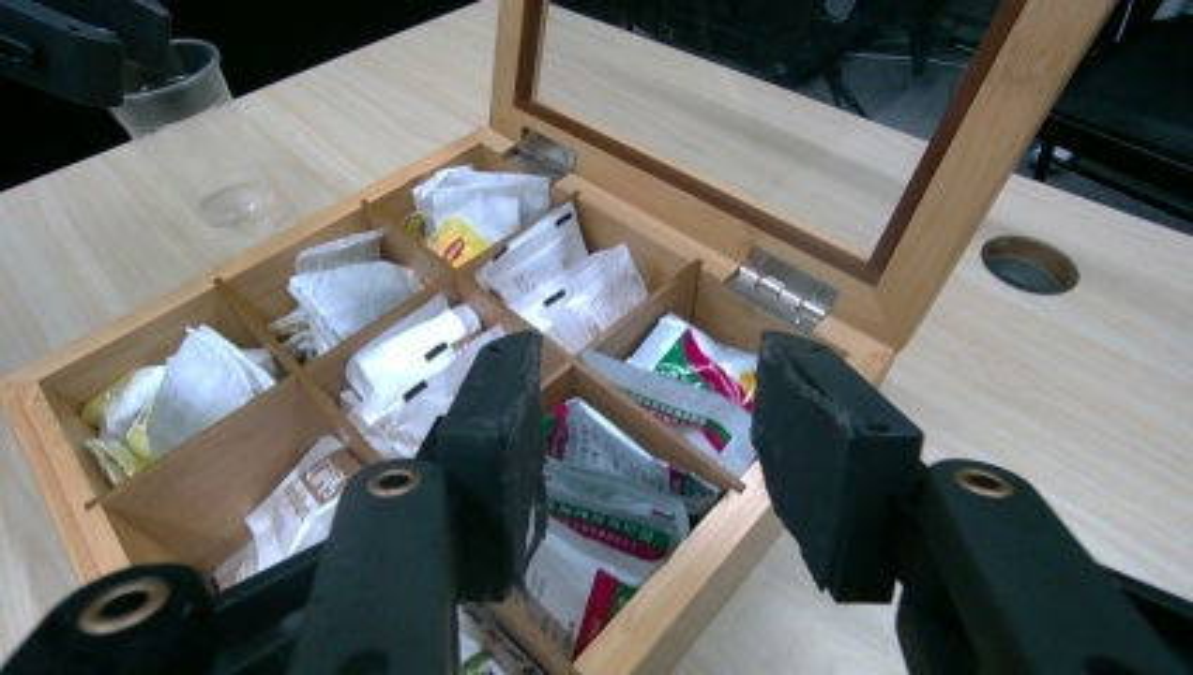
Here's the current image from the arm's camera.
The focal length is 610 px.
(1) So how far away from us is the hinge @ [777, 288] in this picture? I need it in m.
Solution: 0.235 meters.
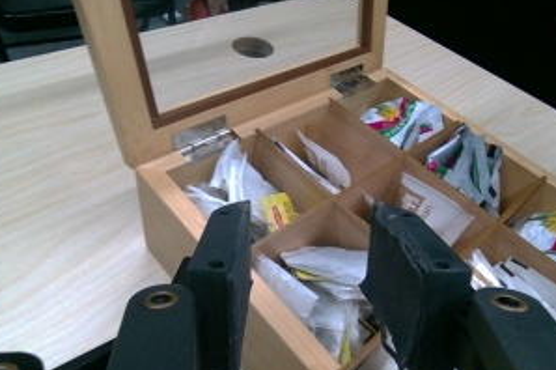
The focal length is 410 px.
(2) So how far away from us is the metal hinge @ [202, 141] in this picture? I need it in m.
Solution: 0.246 meters.
